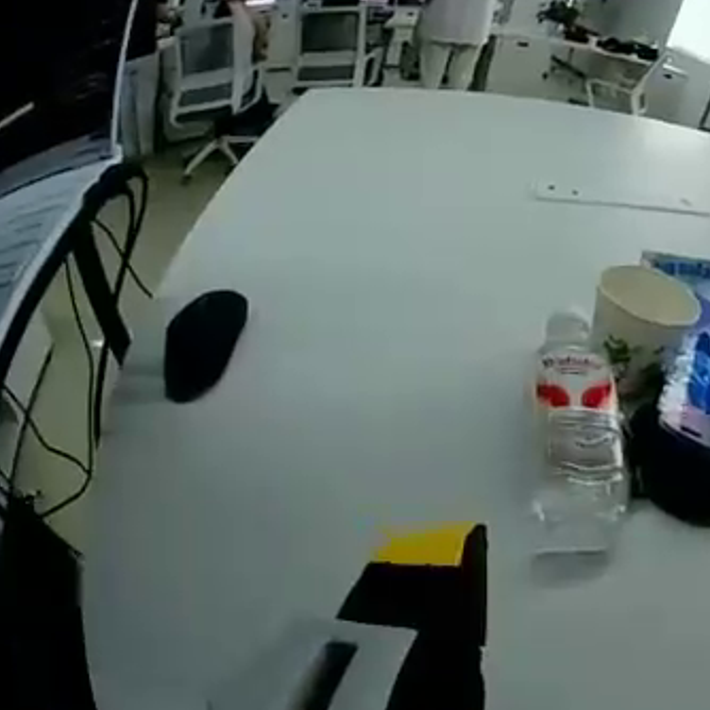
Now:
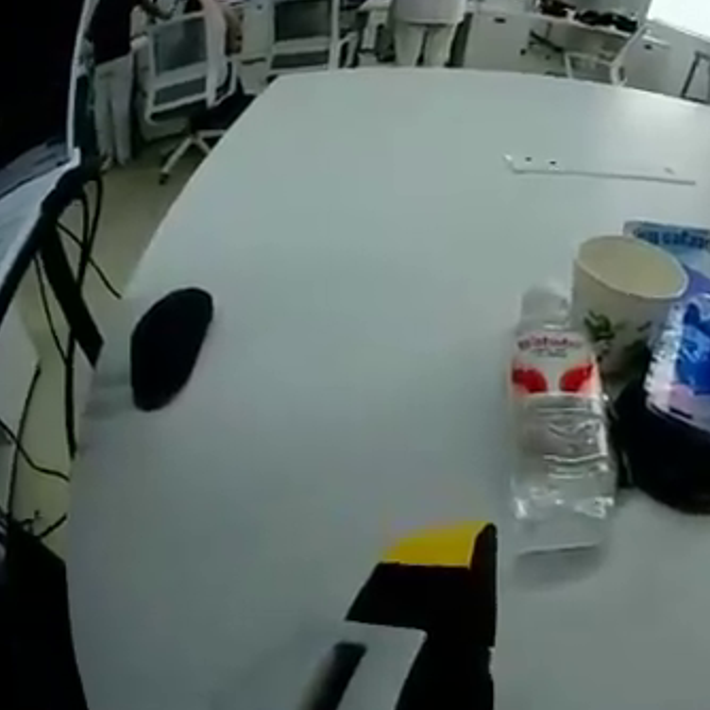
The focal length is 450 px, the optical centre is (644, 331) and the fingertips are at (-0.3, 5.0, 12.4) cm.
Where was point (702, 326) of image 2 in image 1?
out of view
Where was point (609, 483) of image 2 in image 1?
[622, 492]
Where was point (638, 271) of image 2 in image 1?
[656, 299]
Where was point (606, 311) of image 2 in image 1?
[625, 335]
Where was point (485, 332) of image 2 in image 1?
[510, 350]
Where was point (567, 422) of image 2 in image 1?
[586, 434]
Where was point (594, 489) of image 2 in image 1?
[609, 497]
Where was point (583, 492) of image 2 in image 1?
[599, 498]
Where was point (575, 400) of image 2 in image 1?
[594, 415]
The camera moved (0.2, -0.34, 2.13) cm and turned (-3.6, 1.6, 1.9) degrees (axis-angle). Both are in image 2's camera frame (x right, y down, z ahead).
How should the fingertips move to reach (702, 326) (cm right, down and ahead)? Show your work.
In image 1: out of view, so can't triangulate
Depth by eye ≈ 34.4 cm
Right of the camera = (x - centre x) · depth / focal length = (702 - 644) · 34.4 / 450 = 4.4 cm
Down from the camera = (y - centre y) · depth / focal length = (326 - 331) · 34.4 / 450 = -0.4 cm
Offset = (right, down, depth) - fingertips = (4.4, -0.4, 34.4) - (-0.3, 5.0, 12.4) = (4.7, -5.4, 22.0) cm
Between the fingers? no
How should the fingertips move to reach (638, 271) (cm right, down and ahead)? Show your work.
In image 1: (656, 299)
Lens distortion: small
With the camera's turn undone = (656, 299) rotated by (3.6, -1.6, -1.9) degrees = (642, 270)
Parallax in x = 642 - 638 = 4 px, too small to triangulate
Depth by eye ≈ 29.8 cm
Right of the camera = (x - centre x) · depth / focal length = (638 - 644) · 29.8 / 450 = -0.4 cm
Down from the camera = (y - centre y) · depth / focal length = (271 - 331) · 29.8 / 450 = -4.0 cm
Offset = (right, down, depth) - fingertips = (-0.4, -4.0, 29.8) - (-0.3, 5.0, 12.4) = (-0.1, -9.0, 17.4) cm
Between the fingers? no
